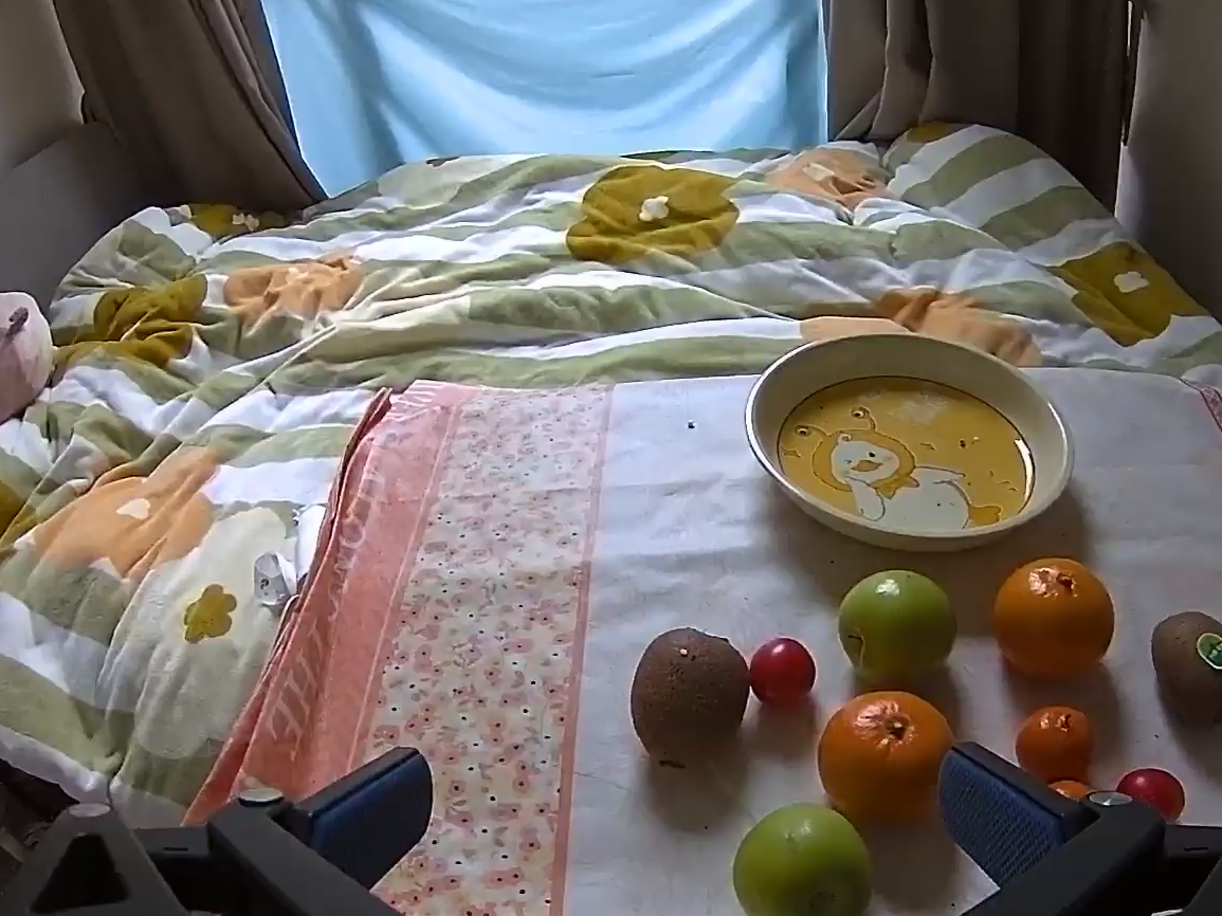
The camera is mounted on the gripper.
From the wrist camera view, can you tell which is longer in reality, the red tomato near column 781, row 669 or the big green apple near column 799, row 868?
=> the big green apple
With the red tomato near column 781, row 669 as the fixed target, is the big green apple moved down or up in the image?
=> up
